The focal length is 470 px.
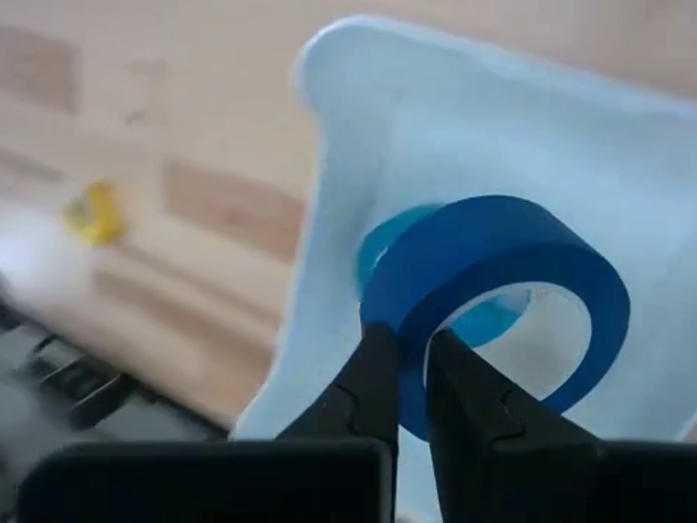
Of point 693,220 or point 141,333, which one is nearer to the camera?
point 693,220

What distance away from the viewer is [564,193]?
0.189m

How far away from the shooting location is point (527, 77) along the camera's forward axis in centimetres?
18.3

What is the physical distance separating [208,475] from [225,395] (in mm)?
318

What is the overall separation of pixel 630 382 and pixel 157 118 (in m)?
0.285

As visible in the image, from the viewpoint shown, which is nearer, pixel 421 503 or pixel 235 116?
pixel 421 503

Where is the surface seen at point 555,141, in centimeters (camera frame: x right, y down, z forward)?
(8.2, -4.7, 18.5)

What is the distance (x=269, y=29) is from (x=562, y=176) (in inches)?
6.03

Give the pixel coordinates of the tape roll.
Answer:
(494, 307)

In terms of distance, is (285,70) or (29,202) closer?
(285,70)

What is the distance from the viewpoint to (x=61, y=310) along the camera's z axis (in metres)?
0.403

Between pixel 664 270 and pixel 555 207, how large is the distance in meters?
0.048

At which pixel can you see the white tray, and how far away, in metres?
(668, 173), 0.170 metres

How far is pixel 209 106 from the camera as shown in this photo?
263mm

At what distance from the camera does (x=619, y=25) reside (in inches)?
6.45

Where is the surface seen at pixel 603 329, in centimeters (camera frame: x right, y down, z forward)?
(6.6, 1.8, 12.0)

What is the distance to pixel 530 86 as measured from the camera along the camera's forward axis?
18.3cm

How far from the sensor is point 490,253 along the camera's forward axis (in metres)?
0.100

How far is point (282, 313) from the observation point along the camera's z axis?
0.284 meters
